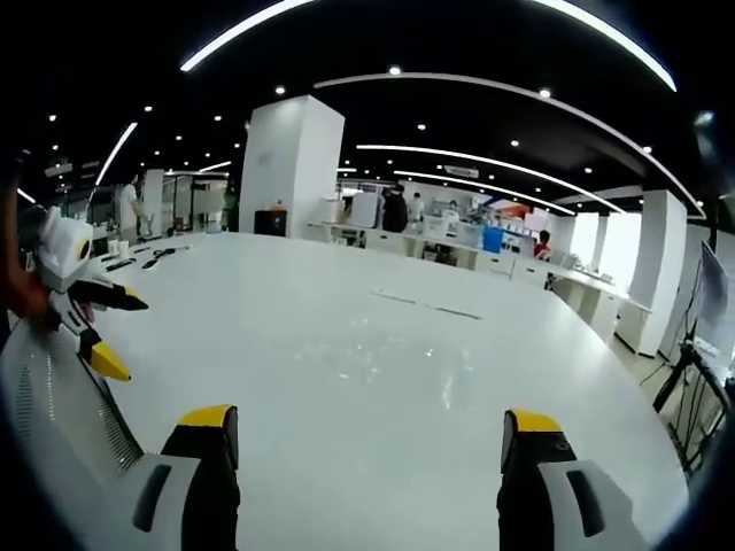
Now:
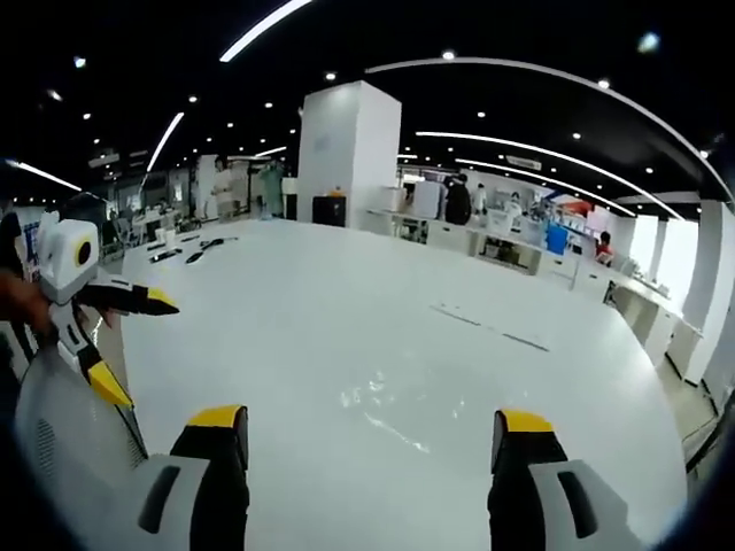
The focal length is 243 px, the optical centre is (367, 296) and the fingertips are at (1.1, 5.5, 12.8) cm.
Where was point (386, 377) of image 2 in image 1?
[342, 353]
